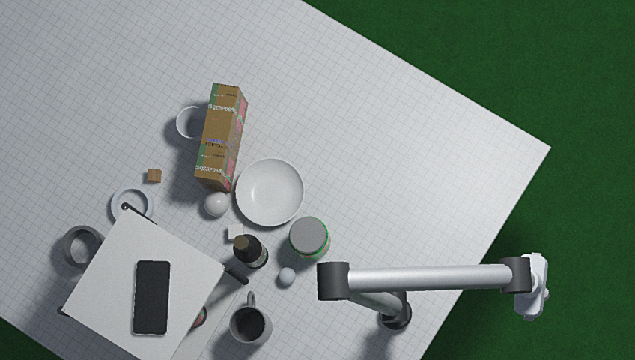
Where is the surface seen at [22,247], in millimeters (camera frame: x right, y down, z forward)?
(-675, 153, 2883)

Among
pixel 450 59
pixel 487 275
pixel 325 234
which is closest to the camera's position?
pixel 487 275

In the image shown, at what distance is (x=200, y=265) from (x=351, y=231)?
16.36 inches

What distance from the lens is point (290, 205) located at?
9.318 ft

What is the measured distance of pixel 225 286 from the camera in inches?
110.77

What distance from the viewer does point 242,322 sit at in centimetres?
280.4

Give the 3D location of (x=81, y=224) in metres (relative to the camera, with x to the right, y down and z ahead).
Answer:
(-0.539, 0.102, 2.881)

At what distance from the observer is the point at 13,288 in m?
2.867

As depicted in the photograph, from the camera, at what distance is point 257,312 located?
2.806 meters

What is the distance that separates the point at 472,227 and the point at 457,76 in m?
1.018

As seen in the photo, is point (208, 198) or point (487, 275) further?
point (208, 198)

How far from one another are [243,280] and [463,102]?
639 millimetres

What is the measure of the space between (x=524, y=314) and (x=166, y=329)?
0.717 metres

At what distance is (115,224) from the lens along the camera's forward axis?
101.97 inches

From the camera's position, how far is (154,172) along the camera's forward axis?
2861 millimetres

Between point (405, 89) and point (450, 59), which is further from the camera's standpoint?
point (450, 59)

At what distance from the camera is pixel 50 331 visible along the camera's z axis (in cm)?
284.1
